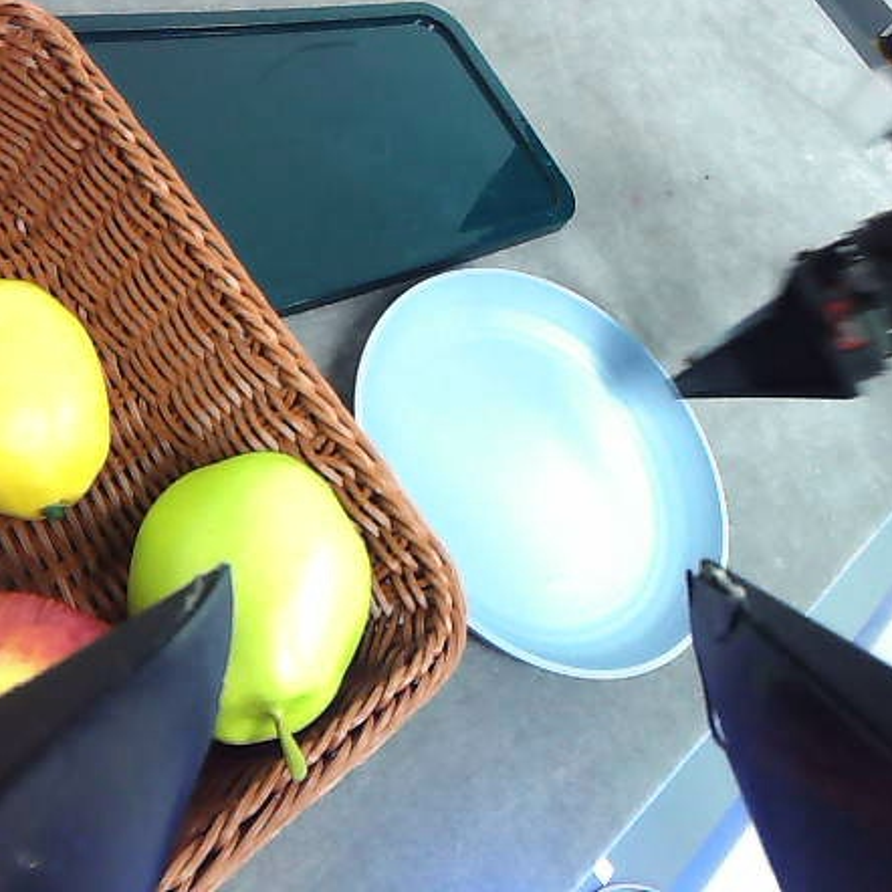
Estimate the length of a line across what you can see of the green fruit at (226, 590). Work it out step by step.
Physical span ≈ 7.1 cm
Opposite edges: (134, 552), (358, 645)
Span in the image = sqrt((358 - 134)^2 + (645 - 552)^2) = 243 px
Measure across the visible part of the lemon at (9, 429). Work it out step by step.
Physical span ≈ 7.1 cm
Opposite edges: (9, 279), (9, 515)
Span in the image = 515 - 279 = 236 px
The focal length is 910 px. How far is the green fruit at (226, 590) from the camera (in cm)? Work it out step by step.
Distance = focal length * physical span / span in the image = 910 * 7.1 / 243 = 26.6 cm
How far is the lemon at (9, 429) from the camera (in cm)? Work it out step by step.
Distance = focal length * physical span / span in the image = 910 * 7.1 / 236 = 27.4 cm
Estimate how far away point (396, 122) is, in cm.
49.9
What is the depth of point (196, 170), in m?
0.409
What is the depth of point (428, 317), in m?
0.436
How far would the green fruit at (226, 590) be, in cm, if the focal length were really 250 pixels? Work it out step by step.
Distance = focal length * physical span / span in the image = 250 * 7.1 / 243 = 7.3 cm
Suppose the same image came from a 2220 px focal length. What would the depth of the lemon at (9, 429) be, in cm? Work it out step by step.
Distance = focal length * physical span / span in the image = 2220 * 7.1 / 236 = 66.8 cm
